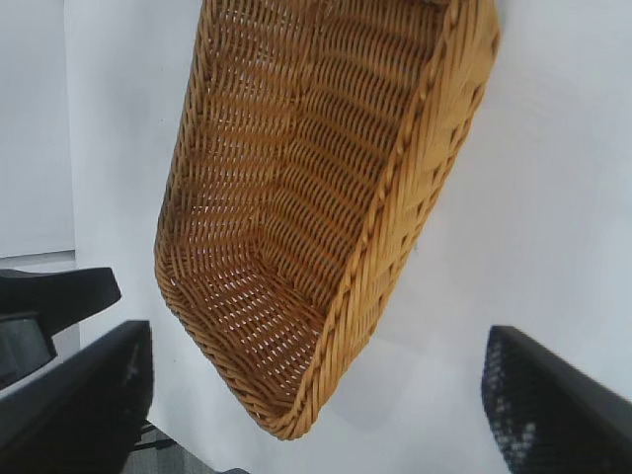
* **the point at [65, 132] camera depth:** 0.756 m.
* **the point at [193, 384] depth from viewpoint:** 0.549 m.
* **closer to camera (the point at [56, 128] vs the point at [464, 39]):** The point at [464, 39].
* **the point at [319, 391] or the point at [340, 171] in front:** The point at [319, 391].
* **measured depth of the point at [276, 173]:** 0.399 m.
